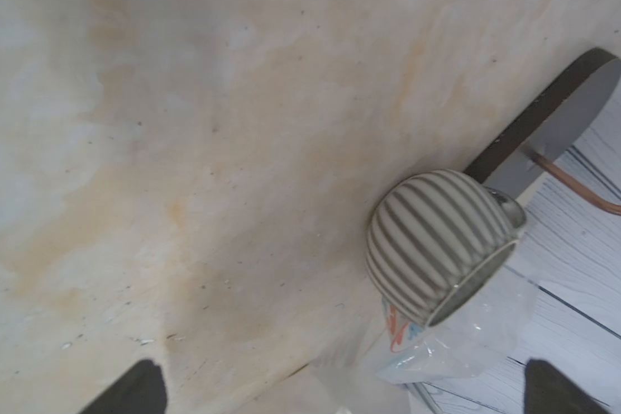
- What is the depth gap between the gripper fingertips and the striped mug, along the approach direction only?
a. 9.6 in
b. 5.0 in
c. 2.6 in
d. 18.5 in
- b
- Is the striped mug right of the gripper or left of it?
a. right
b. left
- a
